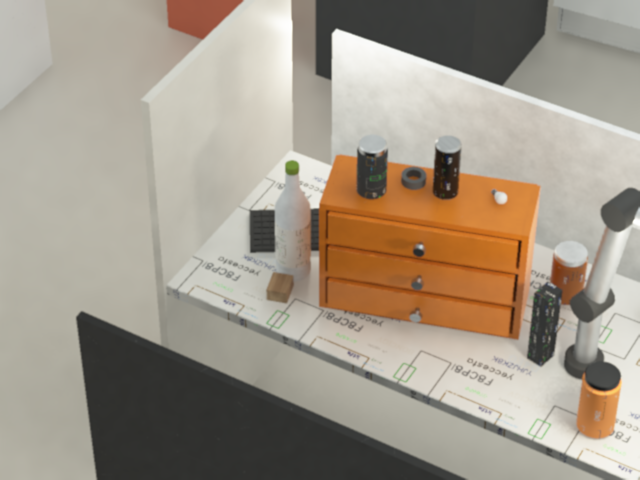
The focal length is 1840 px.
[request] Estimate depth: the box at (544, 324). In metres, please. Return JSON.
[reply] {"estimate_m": 3.74}
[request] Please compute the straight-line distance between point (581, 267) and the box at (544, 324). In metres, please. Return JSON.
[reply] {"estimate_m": 0.21}
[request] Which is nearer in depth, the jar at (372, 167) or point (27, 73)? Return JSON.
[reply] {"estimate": "jar at (372, 167)"}
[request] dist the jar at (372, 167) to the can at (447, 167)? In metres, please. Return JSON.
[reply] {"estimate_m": 0.15}
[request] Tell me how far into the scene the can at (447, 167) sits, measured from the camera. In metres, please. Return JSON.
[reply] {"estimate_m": 3.69}
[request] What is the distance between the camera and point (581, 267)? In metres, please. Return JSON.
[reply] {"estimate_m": 3.88}
